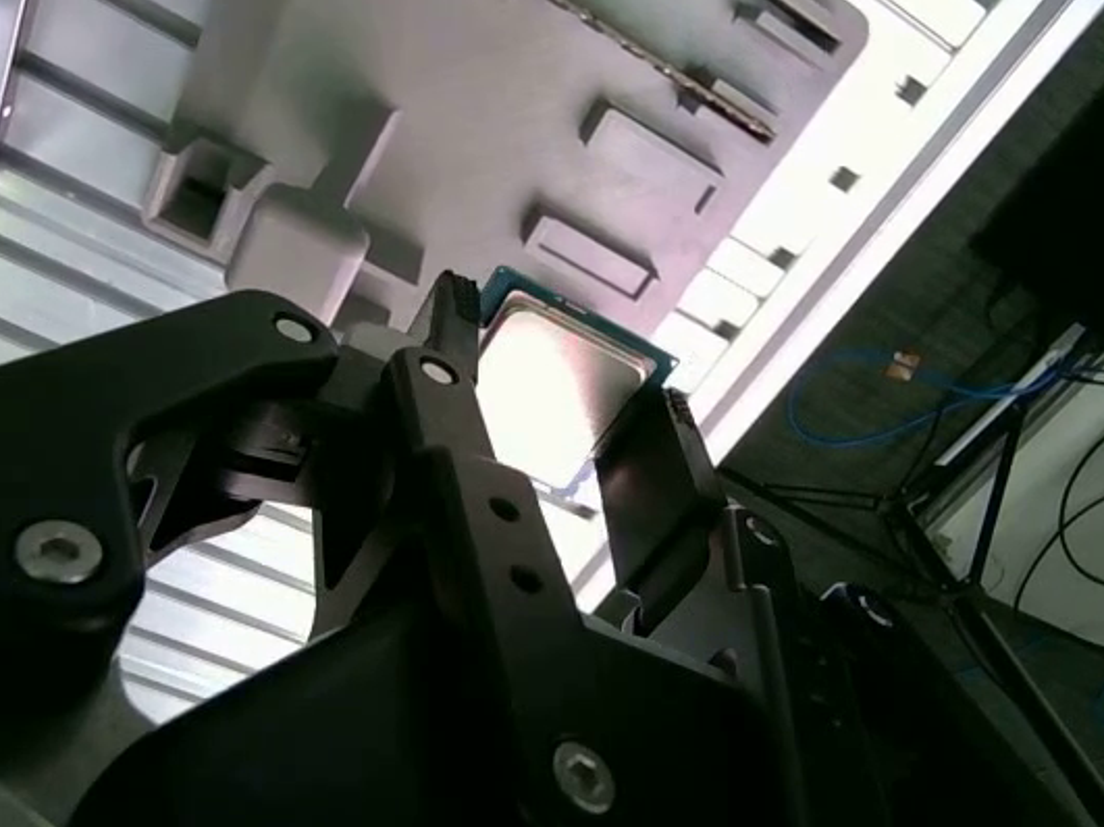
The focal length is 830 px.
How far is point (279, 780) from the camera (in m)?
0.061
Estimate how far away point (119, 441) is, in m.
0.078
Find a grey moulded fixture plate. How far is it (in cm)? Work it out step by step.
Position in the image: (450, 94)
Edges: (174, 115), (796, 137)
Apparent span = sqrt((796 - 174)^2 + (137 - 115)^2) = 622 px
True span: about 24.4 cm
Distance = focal length * true span / apparent span = 830 * 24.4 / 622 = 32.6 cm
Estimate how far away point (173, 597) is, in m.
0.461
